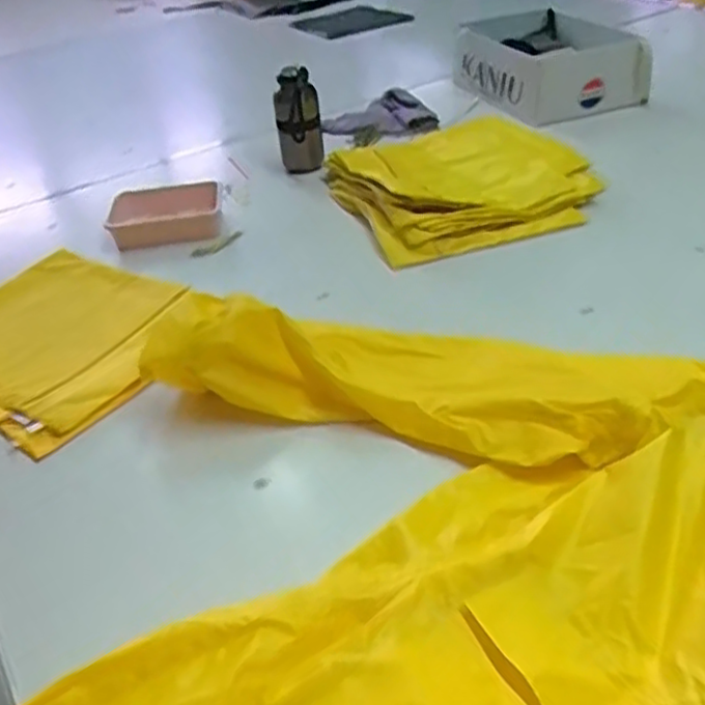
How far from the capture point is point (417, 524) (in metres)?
0.619

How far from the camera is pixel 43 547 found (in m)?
0.684

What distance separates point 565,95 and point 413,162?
0.373 metres

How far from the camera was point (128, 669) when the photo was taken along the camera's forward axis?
0.499m

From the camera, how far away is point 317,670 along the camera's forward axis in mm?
504

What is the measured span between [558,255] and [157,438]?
616mm

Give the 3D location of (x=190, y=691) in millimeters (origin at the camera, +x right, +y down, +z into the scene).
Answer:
(-111, 231, 496)

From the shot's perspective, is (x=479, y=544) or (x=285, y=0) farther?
(x=285, y=0)

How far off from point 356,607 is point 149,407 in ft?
1.135

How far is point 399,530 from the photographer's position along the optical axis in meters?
0.615

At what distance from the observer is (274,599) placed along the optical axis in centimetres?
54.3

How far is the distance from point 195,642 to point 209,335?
0.314m

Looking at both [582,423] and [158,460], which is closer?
[582,423]

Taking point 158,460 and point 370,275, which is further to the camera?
point 370,275

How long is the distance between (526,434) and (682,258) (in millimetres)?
549

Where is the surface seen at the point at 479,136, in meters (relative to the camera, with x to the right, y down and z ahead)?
(0.213, -0.363, 1.222)

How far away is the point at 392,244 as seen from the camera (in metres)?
1.017

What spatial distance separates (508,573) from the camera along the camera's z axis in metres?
0.563

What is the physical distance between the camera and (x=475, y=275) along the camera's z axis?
101.5 cm

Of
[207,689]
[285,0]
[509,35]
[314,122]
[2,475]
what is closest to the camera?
[207,689]

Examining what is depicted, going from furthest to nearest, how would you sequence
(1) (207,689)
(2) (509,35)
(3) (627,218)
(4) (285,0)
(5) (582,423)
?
(4) (285,0) > (2) (509,35) > (3) (627,218) > (5) (582,423) > (1) (207,689)

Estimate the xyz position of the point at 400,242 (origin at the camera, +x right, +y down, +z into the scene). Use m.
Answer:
(0.067, -0.154, 1.013)

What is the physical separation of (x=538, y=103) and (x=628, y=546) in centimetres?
106.5
